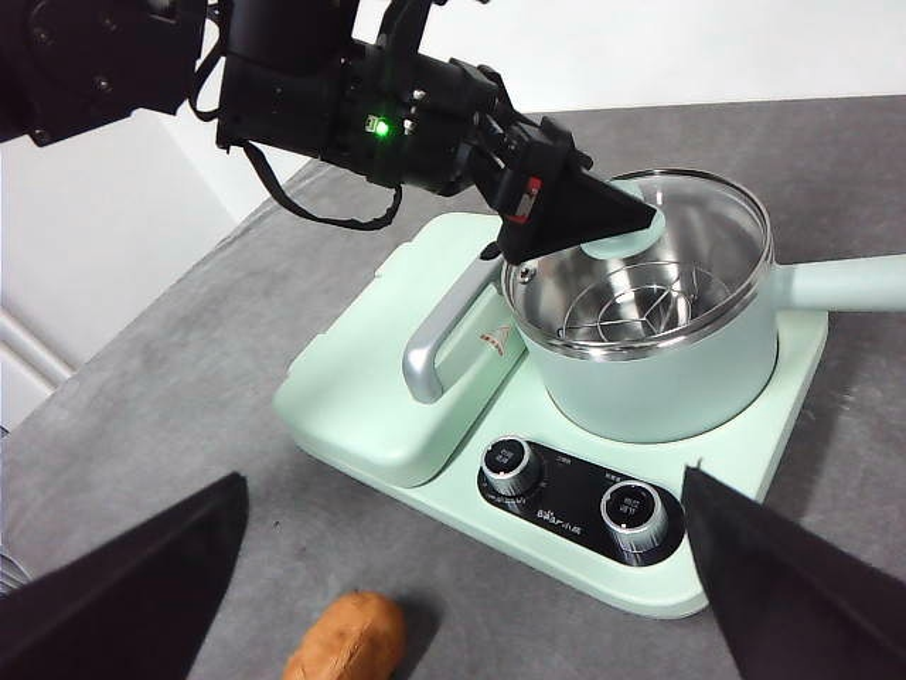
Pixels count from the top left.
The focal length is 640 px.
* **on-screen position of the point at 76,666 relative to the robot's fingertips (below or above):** below
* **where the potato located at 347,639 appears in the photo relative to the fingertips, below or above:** below
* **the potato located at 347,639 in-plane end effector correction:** 7.1 centimeters left; 23.6 centimeters down
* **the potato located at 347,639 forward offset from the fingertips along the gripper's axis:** 18.9 centimeters
